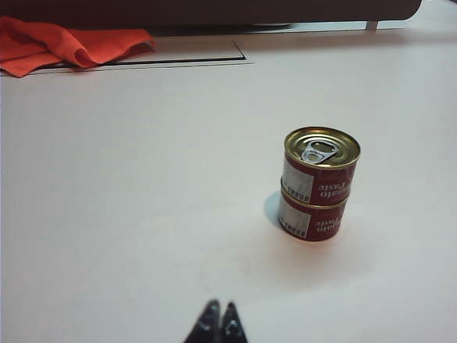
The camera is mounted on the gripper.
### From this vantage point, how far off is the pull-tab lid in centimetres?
Somewhere near 25.4 cm.

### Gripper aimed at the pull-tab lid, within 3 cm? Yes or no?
no

